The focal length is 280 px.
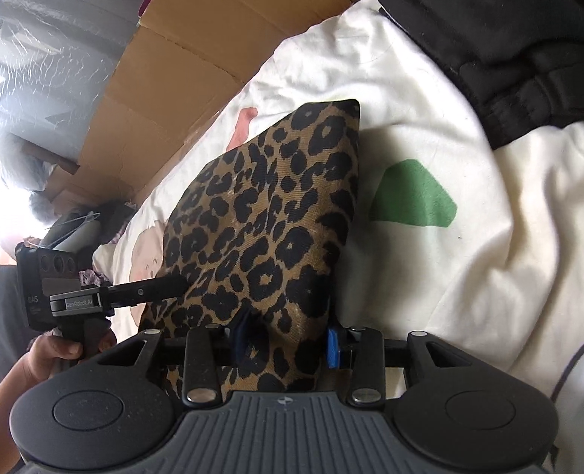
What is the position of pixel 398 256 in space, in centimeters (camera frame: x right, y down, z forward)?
(5.4, 1.0, 13.7)

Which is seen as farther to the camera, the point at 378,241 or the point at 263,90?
the point at 263,90

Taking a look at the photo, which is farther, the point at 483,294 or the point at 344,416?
the point at 483,294

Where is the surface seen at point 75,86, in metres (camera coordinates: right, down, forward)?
(-0.472, -0.339, 0.407)

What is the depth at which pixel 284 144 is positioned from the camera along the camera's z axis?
0.156m

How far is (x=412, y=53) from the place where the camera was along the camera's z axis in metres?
0.157

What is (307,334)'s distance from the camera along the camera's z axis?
0.100 m

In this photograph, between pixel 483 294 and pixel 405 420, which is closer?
pixel 405 420

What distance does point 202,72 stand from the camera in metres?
0.388

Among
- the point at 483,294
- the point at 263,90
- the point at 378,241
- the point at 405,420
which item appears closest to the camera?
the point at 405,420

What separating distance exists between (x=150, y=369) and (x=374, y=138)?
17.0 centimetres

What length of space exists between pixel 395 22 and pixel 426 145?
13.5 cm

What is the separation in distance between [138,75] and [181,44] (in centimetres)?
11.3

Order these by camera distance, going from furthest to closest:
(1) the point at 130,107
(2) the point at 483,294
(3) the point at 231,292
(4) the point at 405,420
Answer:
1. (1) the point at 130,107
2. (3) the point at 231,292
3. (2) the point at 483,294
4. (4) the point at 405,420

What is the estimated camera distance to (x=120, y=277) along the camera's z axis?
475mm

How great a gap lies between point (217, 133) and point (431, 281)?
1.127 feet

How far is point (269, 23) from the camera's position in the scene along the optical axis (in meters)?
0.309

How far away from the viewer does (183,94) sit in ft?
1.416

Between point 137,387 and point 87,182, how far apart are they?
2.805 feet

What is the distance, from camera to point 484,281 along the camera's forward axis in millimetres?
96

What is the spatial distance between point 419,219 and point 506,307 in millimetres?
63

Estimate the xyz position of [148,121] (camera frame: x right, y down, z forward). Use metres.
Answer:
(-0.294, -0.242, 0.490)

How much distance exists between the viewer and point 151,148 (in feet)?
1.868
